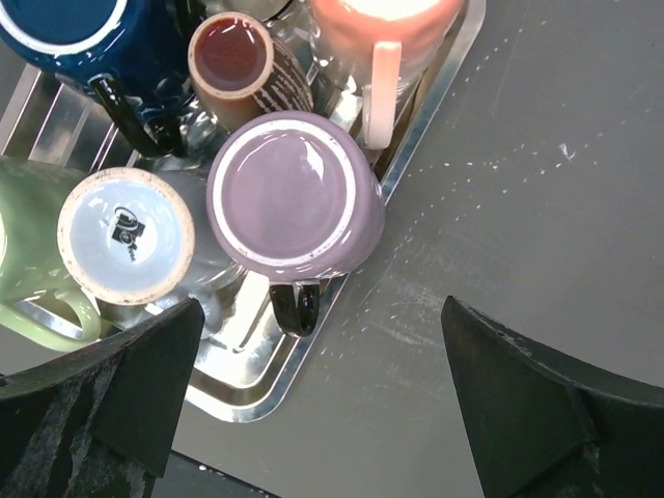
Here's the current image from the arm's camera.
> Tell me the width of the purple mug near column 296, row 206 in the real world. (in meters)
0.078
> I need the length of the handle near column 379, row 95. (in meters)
0.062
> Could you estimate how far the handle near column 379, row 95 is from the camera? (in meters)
0.218
